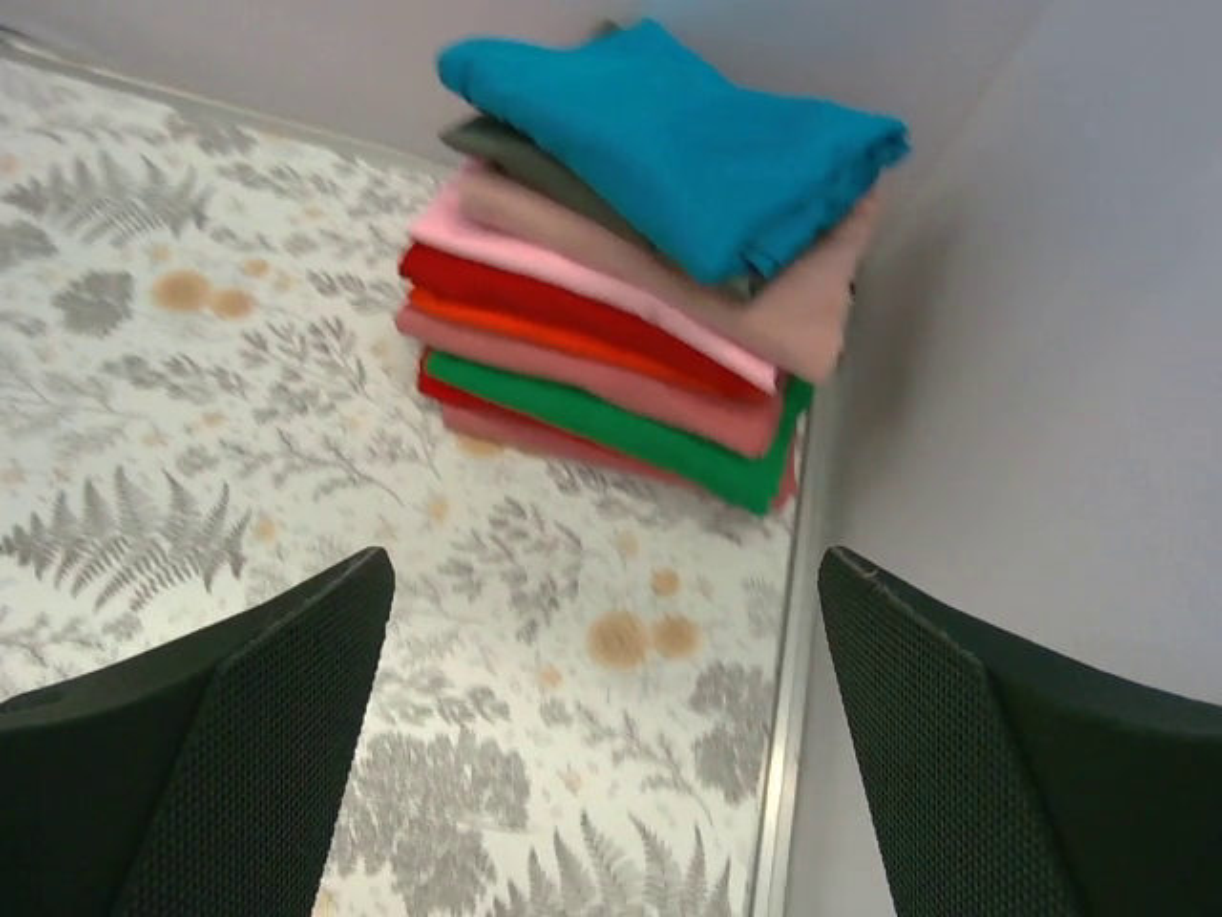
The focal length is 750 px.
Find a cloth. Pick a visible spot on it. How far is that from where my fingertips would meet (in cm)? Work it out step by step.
Where the fingertips would meet: pixel (604, 563), depth ~ 14.9 cm
Cloth: pixel (728, 172), depth ~ 39.3 cm
Ahead = object depth - fingertip depth = 39.3 - 14.9 = 24.4 cm
Right of the fingertips ~ 6.3 cm
Down from the fingertips ~ -17.3 cm
Distance = sqrt(ahead**2 + right**2 + down**2) = sqrt(24.4**2 + 6.3**2 + (-17.3)**2) = 30.6 cm
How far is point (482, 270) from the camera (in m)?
0.470
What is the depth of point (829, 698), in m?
0.495
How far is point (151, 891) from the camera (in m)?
0.074
